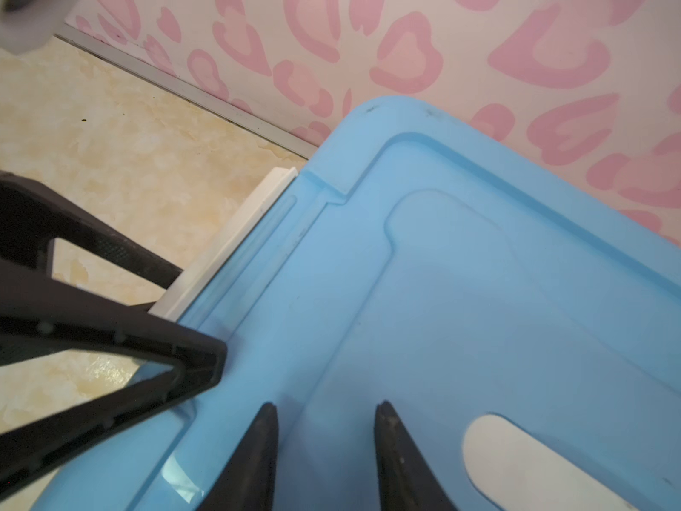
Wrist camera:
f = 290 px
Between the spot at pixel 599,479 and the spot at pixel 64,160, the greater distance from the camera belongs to the spot at pixel 64,160.
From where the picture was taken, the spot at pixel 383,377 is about 4.2 inches away.
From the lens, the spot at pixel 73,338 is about 2.5 inches away.
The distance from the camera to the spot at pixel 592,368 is 4.6 inches.
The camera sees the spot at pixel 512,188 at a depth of 5.4 inches.
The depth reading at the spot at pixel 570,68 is 8.2 inches.
